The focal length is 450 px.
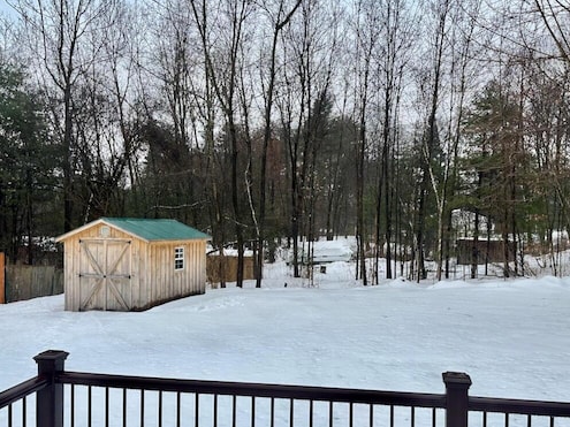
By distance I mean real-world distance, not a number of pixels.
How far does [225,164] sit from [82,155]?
5.77 metres

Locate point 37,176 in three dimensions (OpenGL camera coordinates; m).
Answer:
(-9.76, 1.43, -18.43)

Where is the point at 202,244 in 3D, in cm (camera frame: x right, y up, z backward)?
(-238, -91, -1311)

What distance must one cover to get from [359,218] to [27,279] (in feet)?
37.4

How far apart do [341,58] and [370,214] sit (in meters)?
8.73

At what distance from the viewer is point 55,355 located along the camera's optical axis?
2.56 m

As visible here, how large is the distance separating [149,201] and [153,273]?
9566mm

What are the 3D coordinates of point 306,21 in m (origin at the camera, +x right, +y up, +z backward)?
(0.80, 6.76, -16.08)

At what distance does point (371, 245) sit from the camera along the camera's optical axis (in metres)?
25.4

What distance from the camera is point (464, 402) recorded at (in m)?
1.95

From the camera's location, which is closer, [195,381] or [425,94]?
[195,381]

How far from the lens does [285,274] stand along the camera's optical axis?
64.0ft

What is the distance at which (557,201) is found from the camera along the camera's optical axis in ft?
53.8

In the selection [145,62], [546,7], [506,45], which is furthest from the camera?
[145,62]

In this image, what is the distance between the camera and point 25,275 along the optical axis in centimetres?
1392

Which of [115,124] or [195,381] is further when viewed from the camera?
[115,124]

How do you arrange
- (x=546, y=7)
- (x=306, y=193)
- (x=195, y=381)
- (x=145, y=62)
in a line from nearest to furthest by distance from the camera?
1. (x=195, y=381)
2. (x=546, y=7)
3. (x=145, y=62)
4. (x=306, y=193)

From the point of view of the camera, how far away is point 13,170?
714 inches

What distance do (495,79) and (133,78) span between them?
46.1ft

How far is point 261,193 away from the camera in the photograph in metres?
17.3

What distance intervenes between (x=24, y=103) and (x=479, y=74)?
16923mm

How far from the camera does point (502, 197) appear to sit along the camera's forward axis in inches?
611

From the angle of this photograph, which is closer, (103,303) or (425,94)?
(103,303)
